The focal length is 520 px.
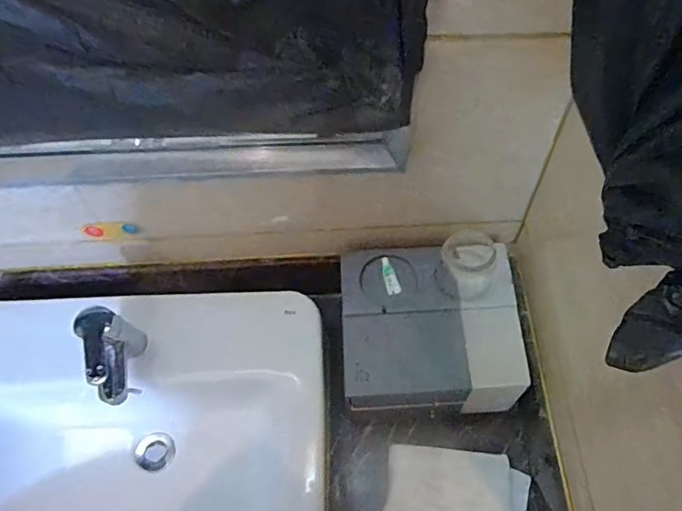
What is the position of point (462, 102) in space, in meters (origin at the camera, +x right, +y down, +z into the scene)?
(0.168, -0.200, 0.714)

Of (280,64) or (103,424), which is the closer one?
(280,64)

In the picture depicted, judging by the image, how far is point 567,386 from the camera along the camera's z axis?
24.52 inches

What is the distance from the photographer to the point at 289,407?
73.9cm

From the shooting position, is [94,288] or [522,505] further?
[94,288]

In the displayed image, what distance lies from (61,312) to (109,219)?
189 millimetres

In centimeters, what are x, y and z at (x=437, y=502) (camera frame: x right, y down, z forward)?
(13.8, 35.2, 68.6)

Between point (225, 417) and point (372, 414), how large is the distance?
0.22m

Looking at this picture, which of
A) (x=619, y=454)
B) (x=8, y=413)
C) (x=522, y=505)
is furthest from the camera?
(x=8, y=413)

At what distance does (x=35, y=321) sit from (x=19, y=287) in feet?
0.22

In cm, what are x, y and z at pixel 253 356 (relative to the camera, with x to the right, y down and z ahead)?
(-12.9, 15.9, 80.2)

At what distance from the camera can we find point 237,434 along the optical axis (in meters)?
0.77

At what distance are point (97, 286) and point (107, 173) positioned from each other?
240 millimetres

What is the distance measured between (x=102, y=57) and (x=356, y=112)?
0.23 meters

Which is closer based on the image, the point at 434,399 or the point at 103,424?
the point at 434,399

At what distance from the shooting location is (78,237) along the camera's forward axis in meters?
0.78

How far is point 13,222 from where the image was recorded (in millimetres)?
750

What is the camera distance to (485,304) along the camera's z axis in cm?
73.2

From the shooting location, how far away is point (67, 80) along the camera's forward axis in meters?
0.55

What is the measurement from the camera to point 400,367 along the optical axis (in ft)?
2.33

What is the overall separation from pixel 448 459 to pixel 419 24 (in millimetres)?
557

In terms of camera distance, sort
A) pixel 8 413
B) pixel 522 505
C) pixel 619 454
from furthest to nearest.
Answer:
pixel 8 413, pixel 522 505, pixel 619 454

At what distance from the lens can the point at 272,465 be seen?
2.318 feet
